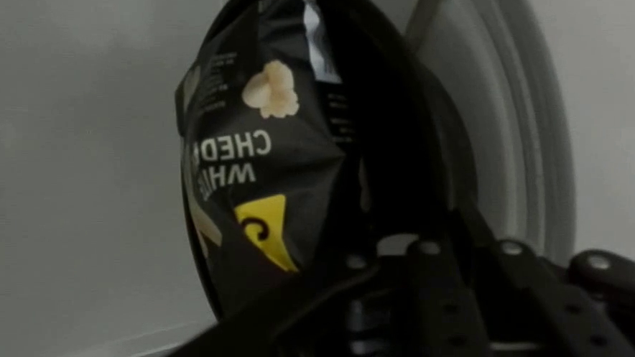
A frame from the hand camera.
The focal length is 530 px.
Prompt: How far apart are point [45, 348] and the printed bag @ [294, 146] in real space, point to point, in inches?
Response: About 13.9 inches, straight-line.

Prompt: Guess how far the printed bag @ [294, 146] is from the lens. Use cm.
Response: Somewhere near 16.0 centimetres.

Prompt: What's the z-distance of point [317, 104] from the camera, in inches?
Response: 6.4 inches from the camera.

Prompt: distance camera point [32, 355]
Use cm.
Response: Roughly 41.1 centimetres.

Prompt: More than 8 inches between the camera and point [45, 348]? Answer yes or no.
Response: yes

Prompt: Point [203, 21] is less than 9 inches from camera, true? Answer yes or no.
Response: no

